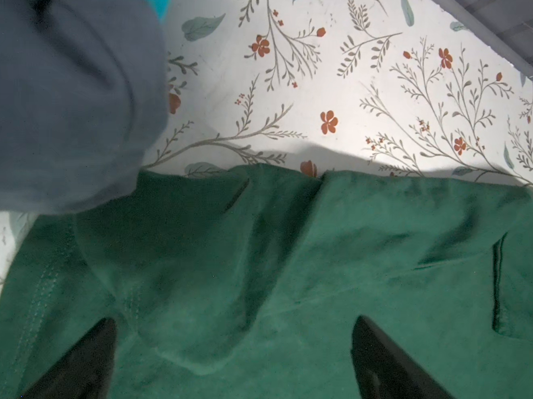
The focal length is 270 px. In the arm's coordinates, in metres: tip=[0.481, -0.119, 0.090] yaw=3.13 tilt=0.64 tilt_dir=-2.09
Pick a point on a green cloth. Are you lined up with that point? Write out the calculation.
Green cloth: pixel (236, 268)
Spot straight below the gripper: (204, 302)
Offset right in the image: about 0.019 m
Offset up in the image: about 0.011 m
Image right, in the arm's axes = (cos(yaw), sin(yaw)) = (cos(3.13), sin(3.13)) = (-1.000, 0.012)
Image up, in the arm's axes = (-sin(yaw), cos(yaw)) = (-0.012, -1.000)
Move = offset right * image right + offset up * image up = 0.019 * (-1.000, 0.012) + 0.011 * (-0.012, -1.000) = (-0.019, -0.011) m
Target = tip + move = (0.481, -0.119) + (-0.019, -0.011) = (0.462, -0.130) m
Distance to move = sqrt((-0.019)^2 + (-0.011)^2) = 0.022 m
Lined up (within 0.02 m)? 0.022 >= 0.02, so no
